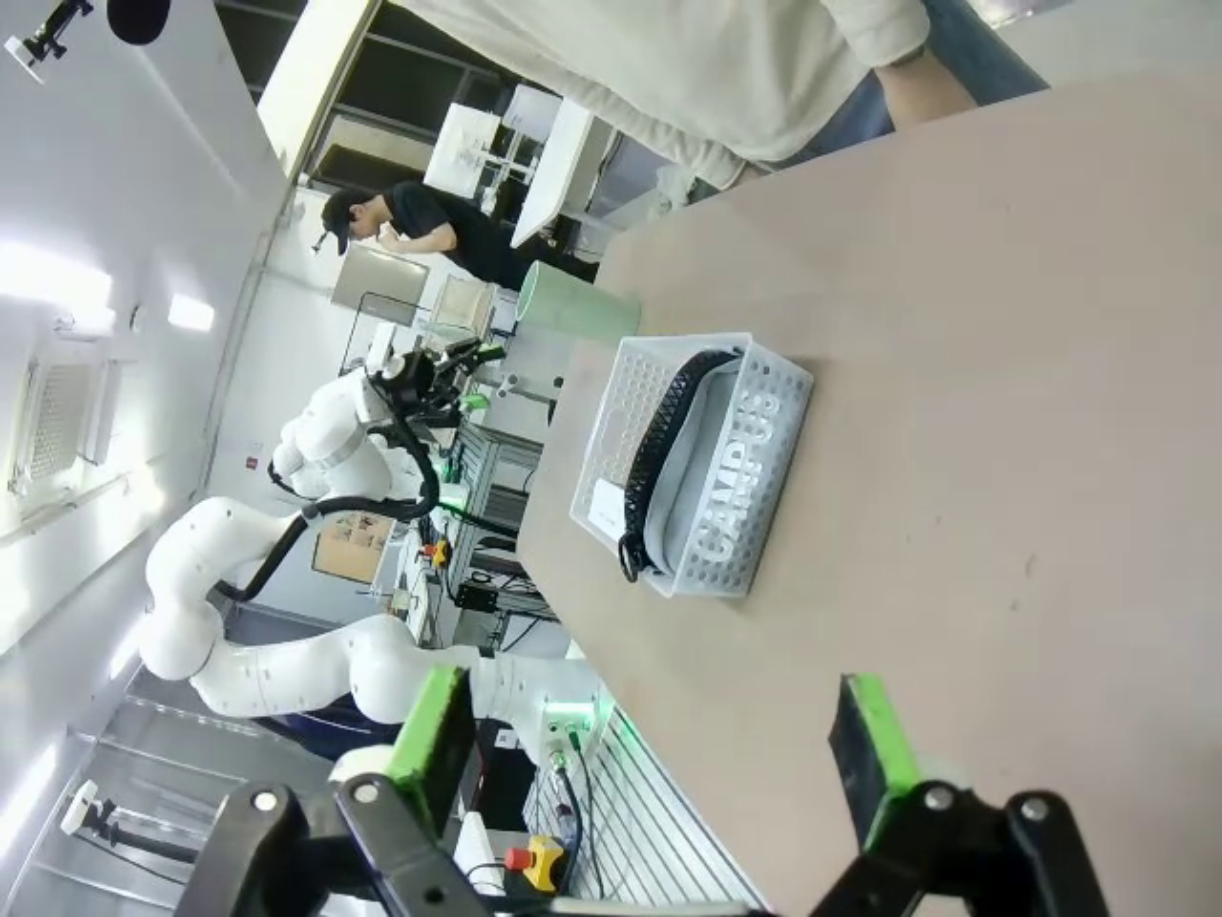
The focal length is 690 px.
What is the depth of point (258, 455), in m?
5.459
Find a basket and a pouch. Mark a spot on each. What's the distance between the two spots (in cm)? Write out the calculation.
Basket: pixel (774, 447), depth ≈ 54.6 cm
Pouch: pixel (690, 459), depth ≈ 57.4 cm
Difference in the image plane ≈ 6.6 cm
Depth difference = 57.4 - 54.6 = 2.8 cm
Total distance = sqrt(difference in the image plane^2 + depth difference^2) = sqrt(6.6^2 + 2.8^2) = 7.2 cm
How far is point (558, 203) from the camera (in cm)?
191.9
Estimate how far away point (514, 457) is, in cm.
288.4
